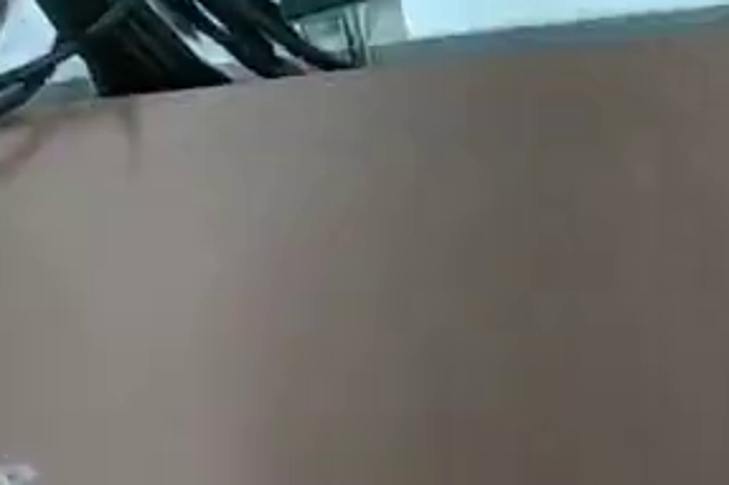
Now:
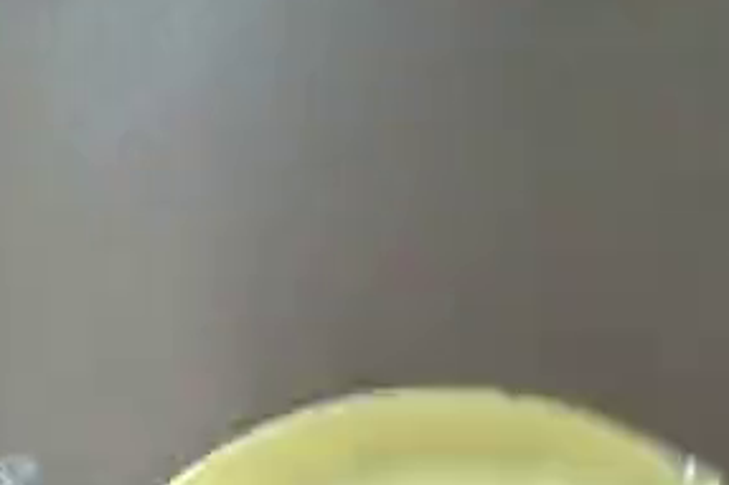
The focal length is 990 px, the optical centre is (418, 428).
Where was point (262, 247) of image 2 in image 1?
[303, 410]
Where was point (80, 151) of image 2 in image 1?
[145, 325]
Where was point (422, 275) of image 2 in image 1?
[440, 436]
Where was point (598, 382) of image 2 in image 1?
out of view
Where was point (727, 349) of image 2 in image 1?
out of view
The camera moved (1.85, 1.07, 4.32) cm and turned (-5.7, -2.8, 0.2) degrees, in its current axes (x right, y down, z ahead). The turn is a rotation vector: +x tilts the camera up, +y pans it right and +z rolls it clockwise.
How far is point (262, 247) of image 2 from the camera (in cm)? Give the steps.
In image 1: (303, 410)
Lens distortion: small
Without the rotation = (303, 410) rotated by (5.7, 2.8, -0.2) degrees = (351, 312)
Parallax in x = 351 - 262 = 89 px
Pixels from centre = 351 - 418 = -67 px
Depth = (focal length * move right - pixels from centre * move ahead) / parallax = (990 * 1.85 - (-67) * 4.32) / 89 = (1831.5 - (-289.44)) / 89 = 2120.94 / 89 = 23.8 cm
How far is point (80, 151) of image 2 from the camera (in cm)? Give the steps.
In image 1: (145, 325)
Lens distortion: small
Without the rotation = (145, 325) rotated by (5.7, 2.8, -0.2) degrees = (192, 227)
Parallax in x = 192 - 80 = 112 px
Pixels from centre = 192 - 418 = -226 px
Depth = (focal length * move right - pixels from centre * move ahead) / parallax = (990 * 1.85 - (-226) * 4.32) / 112 = (1831.5 - (-976.32)) / 112 = 2807.82 / 112 = 25.1 cm
